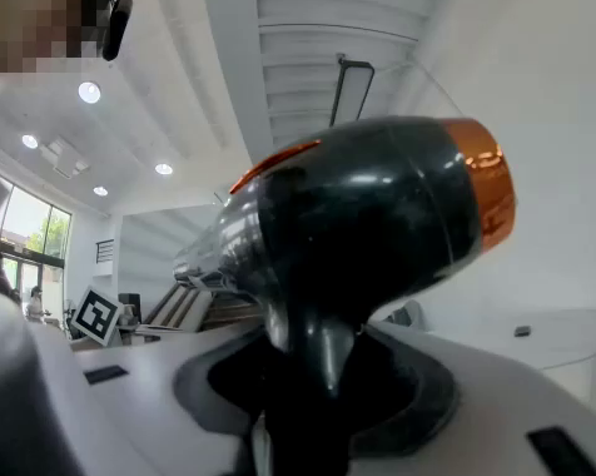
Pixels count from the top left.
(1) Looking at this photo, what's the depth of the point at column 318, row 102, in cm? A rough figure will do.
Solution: Looks like 140 centimeters.
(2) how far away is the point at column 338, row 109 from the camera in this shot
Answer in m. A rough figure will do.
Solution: 1.09 meters from the camera.
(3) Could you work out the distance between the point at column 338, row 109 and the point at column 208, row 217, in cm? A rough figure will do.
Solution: They're about 371 centimeters apart.
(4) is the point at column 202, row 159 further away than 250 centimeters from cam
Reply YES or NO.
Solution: YES
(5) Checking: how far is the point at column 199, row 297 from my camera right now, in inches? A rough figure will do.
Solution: Somewhere near 111 inches.
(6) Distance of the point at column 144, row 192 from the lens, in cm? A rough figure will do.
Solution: Somewhere near 529 centimeters.
